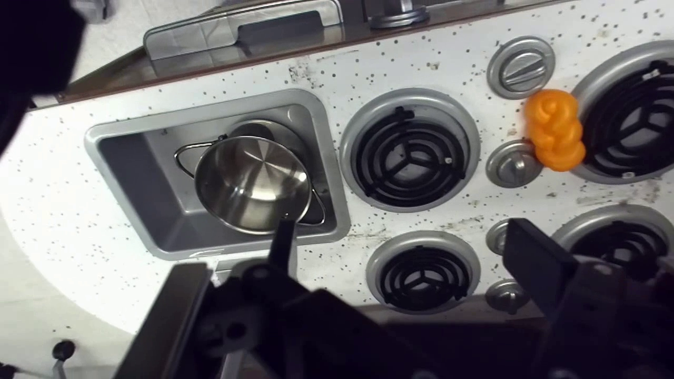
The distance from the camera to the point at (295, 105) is 368 mm.
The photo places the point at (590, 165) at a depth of 351 mm.
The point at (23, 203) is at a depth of 454 mm.
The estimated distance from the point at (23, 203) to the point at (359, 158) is 401 mm.
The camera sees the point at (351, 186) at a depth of 395 mm.
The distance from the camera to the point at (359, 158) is 376 mm.
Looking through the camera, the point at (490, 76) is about 327 mm away.
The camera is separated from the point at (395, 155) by 372 mm.
